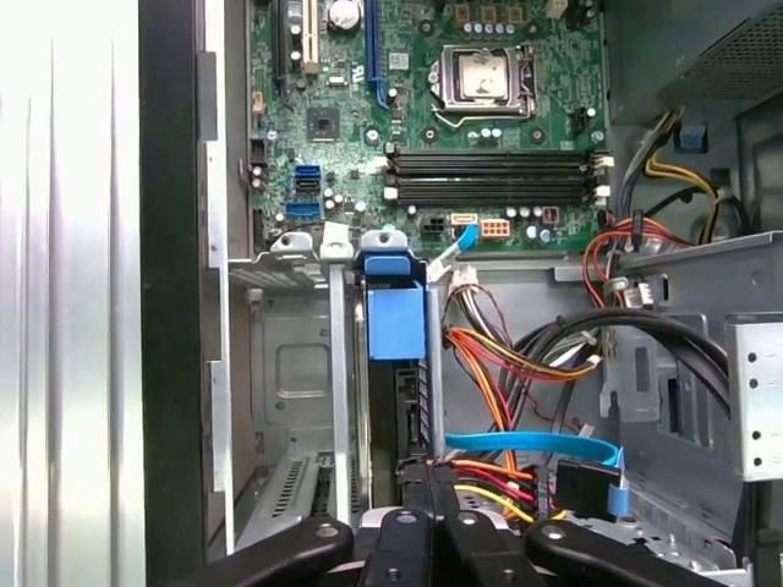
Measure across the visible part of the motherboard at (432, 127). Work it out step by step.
Physical size ≈ 24.8 cm
Edge pixels: (251, 127), (604, 127)
Apparent size = 604 − 251 = 353 px
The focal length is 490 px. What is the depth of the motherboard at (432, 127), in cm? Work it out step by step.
Distance = focal length × physical size ÷ apparent size = 490 × 24.8 ÷ 353 = 34.4 cm
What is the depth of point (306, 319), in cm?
33.5
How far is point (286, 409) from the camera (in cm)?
33.1
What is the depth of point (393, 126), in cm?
33.2
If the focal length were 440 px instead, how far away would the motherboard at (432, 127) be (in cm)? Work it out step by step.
Distance = focal length × physical size ÷ apparent size = 440 × 24.8 ÷ 353 = 30.9 cm
